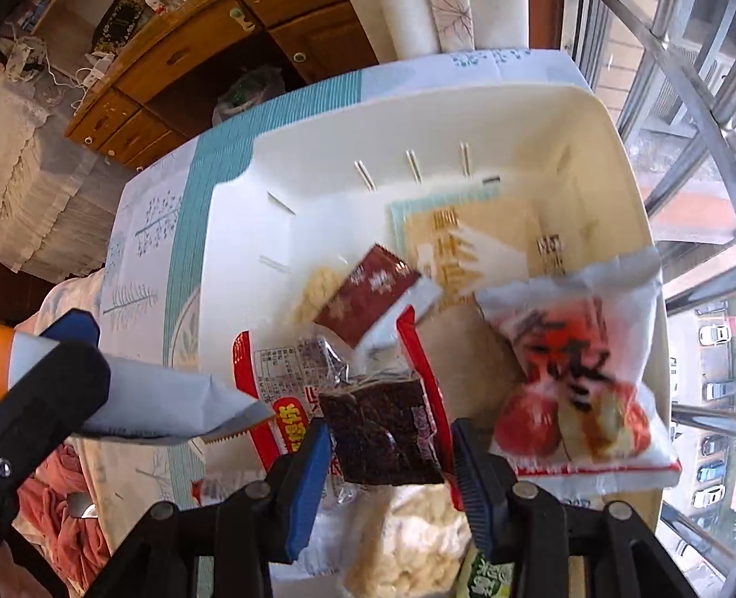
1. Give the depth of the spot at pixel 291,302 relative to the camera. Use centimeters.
25.6
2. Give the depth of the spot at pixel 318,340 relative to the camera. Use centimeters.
12.4
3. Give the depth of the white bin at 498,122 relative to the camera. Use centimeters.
18.0
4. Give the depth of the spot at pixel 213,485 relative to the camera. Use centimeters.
14.0
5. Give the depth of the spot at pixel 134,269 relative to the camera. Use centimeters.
36.9
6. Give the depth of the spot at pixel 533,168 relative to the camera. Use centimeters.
21.3
